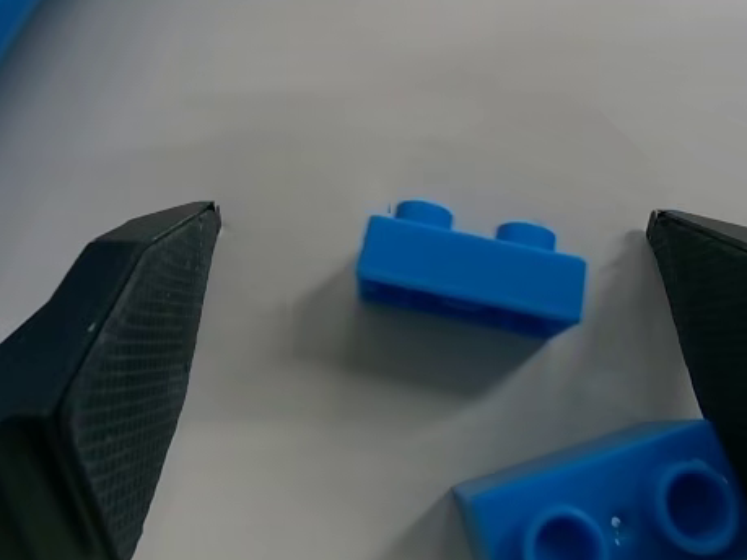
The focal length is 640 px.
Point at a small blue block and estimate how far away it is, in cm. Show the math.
Location: (508, 280)
Opposite edges: (364, 242), (583, 291)
Span in the image = √((583 − 364)² + (291 − 242)²) = 224 px
Real span ≈ 3.1 cm
Distance = focal length × real span / span in the image = 640 × 3.1 / 224 = 8.9 cm
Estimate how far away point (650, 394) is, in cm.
9.8
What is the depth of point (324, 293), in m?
0.10
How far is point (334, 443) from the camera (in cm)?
9.4
